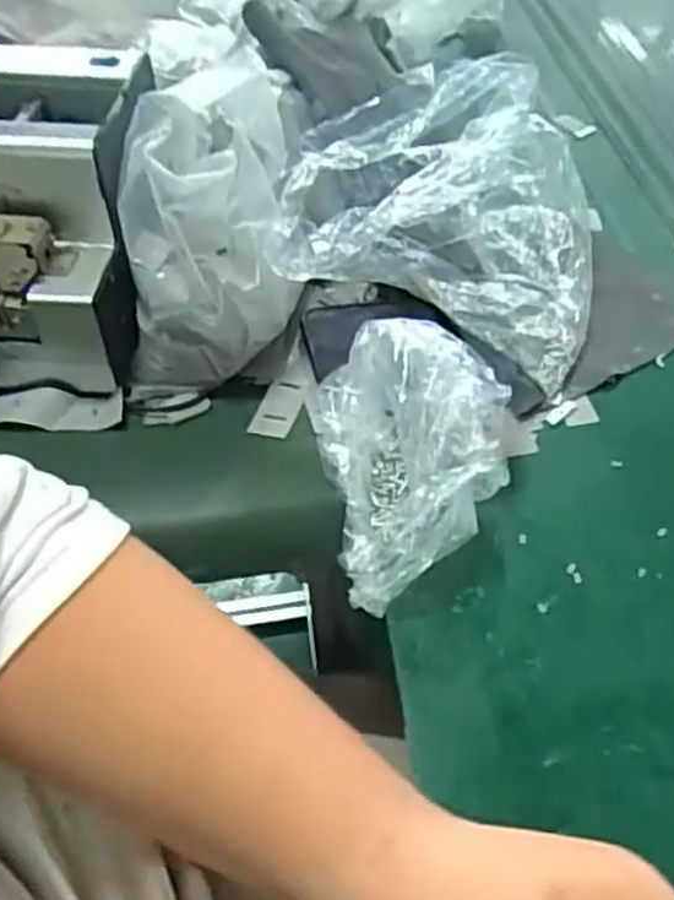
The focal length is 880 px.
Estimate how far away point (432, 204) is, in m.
0.533
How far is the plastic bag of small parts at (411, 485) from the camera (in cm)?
50.2
